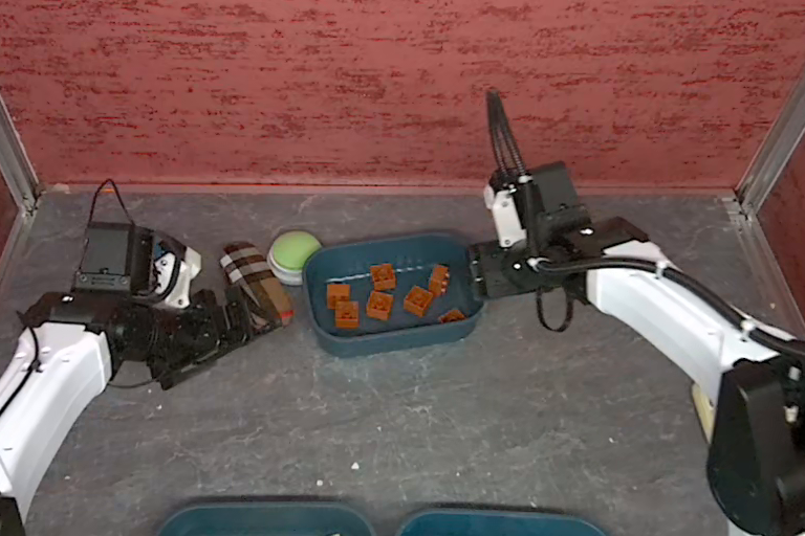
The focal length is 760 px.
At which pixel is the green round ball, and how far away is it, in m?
(286, 255), 1.125 m
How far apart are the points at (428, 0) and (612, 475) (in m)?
0.66
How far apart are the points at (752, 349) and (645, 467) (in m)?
0.45
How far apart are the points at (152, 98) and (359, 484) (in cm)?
64.0
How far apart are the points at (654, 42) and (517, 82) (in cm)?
19.5
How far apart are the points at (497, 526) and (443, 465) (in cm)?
9.5
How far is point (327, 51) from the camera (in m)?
1.08
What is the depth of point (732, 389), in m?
0.53
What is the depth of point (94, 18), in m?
1.04
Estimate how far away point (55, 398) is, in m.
0.54
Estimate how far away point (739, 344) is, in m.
0.55
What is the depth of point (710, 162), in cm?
125.0
